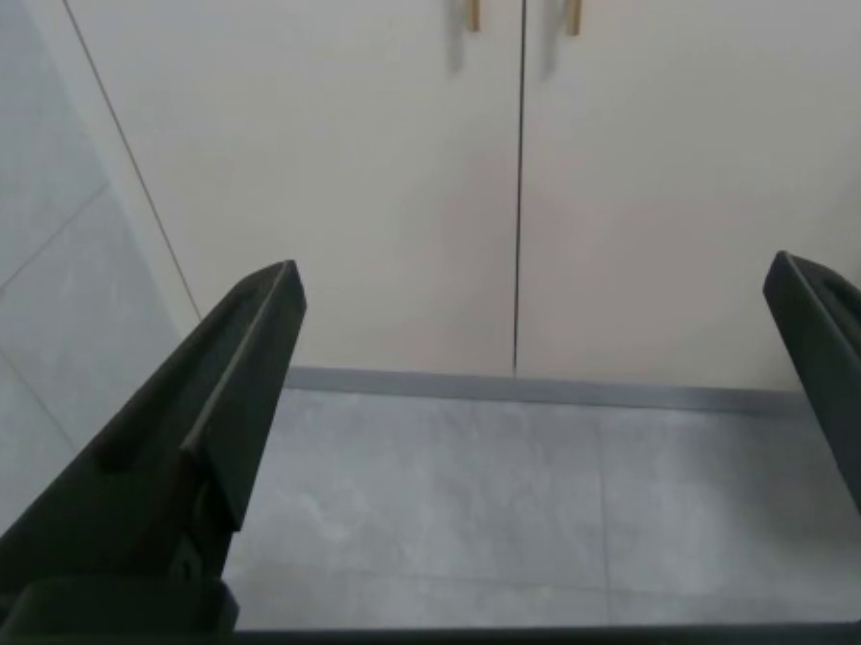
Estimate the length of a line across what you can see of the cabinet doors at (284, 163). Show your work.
True size ≈ 38.3 cm
Endpoints: (137, 163), (515, 163)
Size in the image = 515 - 137 = 378 px
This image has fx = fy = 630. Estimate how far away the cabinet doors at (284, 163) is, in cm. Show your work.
Depth = focal length · true size / size in the image = 630 · 38.3 / 378 = 63.8 cm
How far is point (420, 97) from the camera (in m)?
0.576
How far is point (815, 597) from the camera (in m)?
0.751
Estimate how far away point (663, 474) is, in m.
0.871
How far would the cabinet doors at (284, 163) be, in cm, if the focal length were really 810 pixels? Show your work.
Depth = focal length · true size / size in the image = 810 · 38.3 / 378 = 82.1 cm
